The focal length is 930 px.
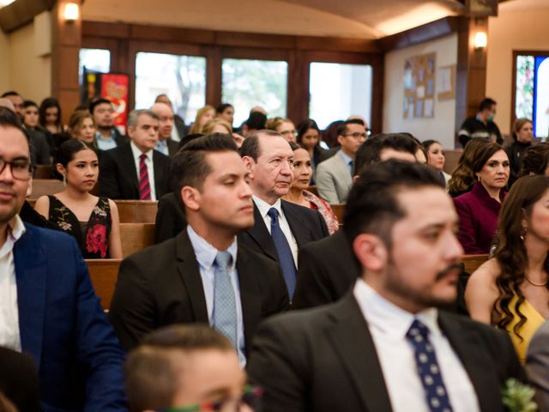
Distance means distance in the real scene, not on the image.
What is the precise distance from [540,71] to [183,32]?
5376mm

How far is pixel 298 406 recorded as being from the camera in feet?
6.06

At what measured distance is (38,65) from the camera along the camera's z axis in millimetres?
13156

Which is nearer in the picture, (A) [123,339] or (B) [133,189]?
(A) [123,339]

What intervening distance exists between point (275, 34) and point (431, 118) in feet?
9.43

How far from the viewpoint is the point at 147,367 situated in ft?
5.19

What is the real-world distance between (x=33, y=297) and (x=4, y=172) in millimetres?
344

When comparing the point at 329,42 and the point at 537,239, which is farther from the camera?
the point at 329,42

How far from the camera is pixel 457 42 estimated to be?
504 inches

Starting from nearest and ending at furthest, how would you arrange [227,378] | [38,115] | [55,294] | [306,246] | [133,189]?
[227,378], [55,294], [306,246], [133,189], [38,115]

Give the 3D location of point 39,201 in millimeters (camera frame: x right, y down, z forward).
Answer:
(-1334, -27, 5293)

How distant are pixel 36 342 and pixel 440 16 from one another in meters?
11.5

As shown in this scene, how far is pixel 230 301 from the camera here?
287cm

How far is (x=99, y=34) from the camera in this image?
1391cm

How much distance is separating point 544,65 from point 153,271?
39.0 feet

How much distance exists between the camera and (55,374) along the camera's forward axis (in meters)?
2.54

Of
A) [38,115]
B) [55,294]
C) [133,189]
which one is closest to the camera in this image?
[55,294]

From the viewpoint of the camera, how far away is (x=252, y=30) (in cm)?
1473

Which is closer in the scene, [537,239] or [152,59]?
[537,239]

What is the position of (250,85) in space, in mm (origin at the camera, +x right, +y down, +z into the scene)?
(-392, -1931, 14969)

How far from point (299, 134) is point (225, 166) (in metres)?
6.05

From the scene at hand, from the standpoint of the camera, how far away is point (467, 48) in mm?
12516

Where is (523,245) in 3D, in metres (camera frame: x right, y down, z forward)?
(0.91, 0.15, 3.40)
